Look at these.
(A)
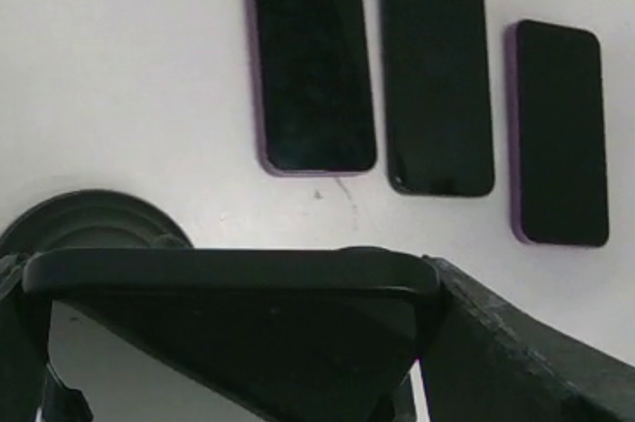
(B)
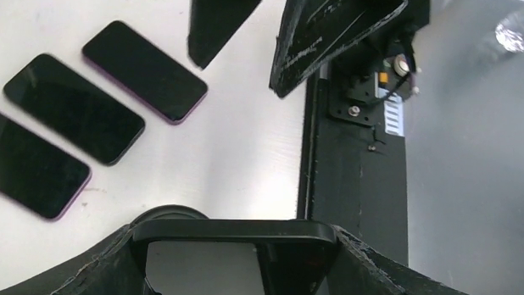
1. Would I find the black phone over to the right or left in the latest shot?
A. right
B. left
B
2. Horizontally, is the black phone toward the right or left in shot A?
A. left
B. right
B
